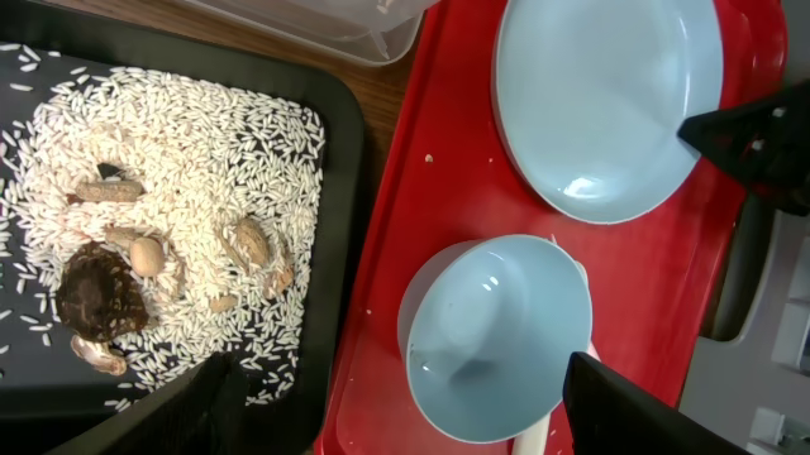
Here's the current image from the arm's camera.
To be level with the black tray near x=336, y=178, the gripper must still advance 0.125 m.
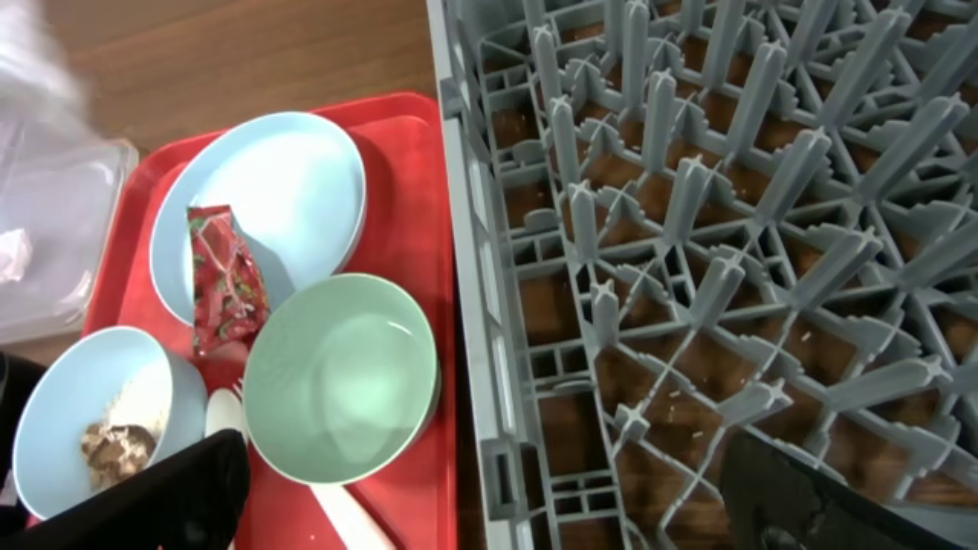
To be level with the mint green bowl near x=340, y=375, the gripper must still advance 0.195 m.
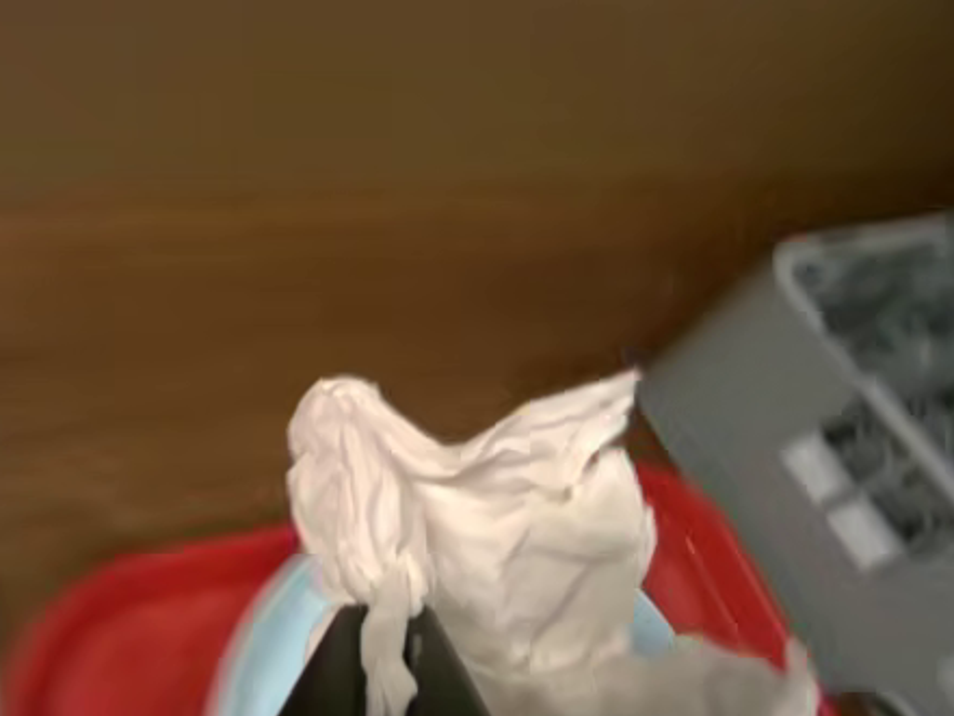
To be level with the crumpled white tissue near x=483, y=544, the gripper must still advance 0.037 m.
